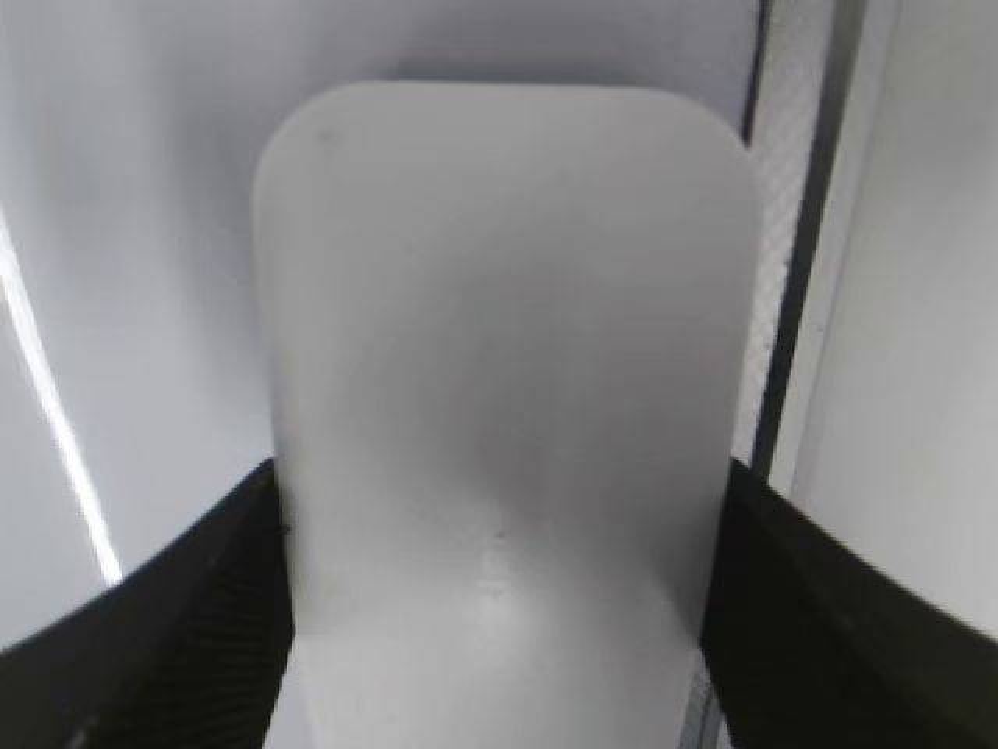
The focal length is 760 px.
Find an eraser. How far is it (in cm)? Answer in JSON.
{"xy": [501, 311], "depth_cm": 8.8}
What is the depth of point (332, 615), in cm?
10.4
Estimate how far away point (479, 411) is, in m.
0.092
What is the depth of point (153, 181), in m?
0.106
